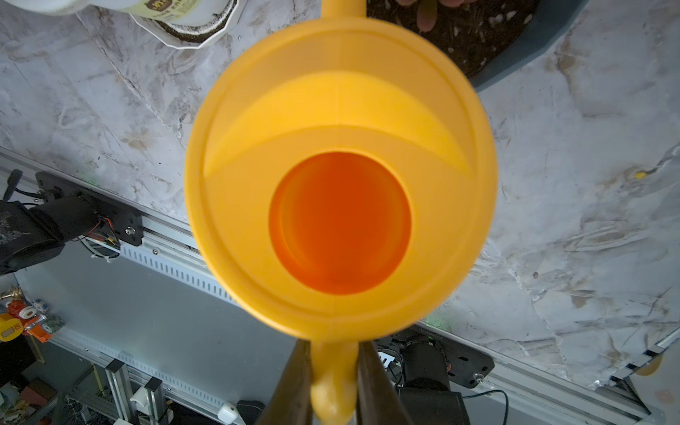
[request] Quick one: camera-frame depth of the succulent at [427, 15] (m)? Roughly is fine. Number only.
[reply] 0.15
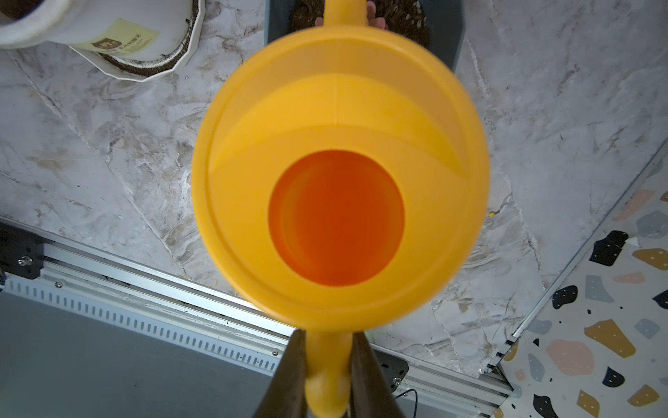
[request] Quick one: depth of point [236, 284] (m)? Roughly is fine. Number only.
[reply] 0.06
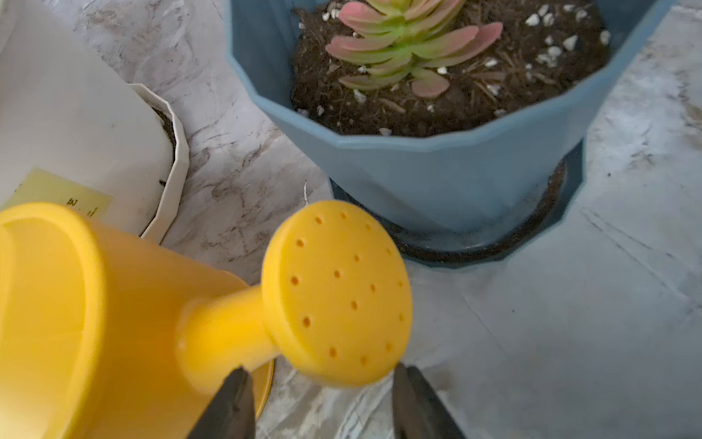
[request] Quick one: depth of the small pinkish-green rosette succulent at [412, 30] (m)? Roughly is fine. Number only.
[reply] 0.14
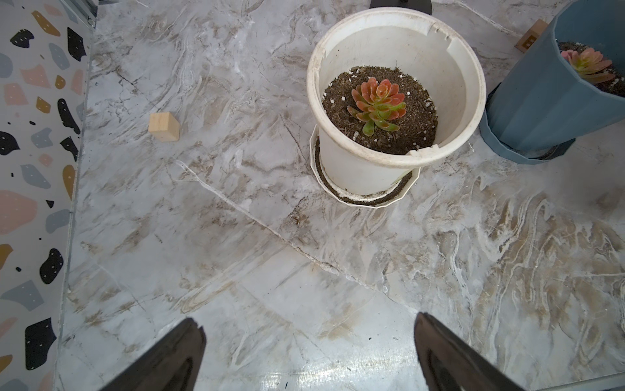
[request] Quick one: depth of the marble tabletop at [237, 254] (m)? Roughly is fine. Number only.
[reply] 0.31
